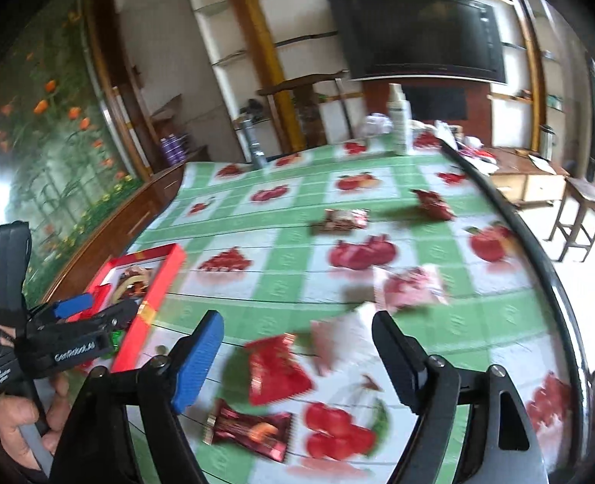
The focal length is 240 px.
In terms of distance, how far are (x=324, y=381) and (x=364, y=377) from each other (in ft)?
0.112

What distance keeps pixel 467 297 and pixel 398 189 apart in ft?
0.775

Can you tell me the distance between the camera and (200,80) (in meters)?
1.339

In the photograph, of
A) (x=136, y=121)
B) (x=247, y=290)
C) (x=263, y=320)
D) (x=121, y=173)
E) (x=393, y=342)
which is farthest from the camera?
(x=136, y=121)

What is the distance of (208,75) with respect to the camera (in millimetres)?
1311

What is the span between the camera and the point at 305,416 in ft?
0.494

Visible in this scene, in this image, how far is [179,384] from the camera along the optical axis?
62 millimetres

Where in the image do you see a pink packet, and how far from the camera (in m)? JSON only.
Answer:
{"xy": [408, 288], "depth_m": 0.197}

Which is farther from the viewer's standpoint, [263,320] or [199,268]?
[199,268]

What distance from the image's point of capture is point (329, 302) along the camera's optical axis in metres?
0.239

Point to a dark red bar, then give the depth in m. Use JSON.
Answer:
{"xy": [250, 431], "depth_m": 0.136}

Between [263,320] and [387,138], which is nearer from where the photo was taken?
[263,320]

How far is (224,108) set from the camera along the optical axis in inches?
58.14

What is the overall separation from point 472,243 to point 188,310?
37.8cm

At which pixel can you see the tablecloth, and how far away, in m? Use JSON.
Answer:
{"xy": [292, 292], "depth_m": 0.263}

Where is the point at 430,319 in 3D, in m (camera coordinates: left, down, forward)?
(-0.124, 0.071, 0.186)

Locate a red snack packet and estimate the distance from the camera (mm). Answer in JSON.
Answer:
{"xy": [276, 370], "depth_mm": 173}

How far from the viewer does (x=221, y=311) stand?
0.871 feet

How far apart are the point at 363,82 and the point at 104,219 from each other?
1769 mm

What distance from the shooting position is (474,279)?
0.198 meters

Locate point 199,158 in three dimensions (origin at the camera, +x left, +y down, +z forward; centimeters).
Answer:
(73.7, -63.1, 158.8)
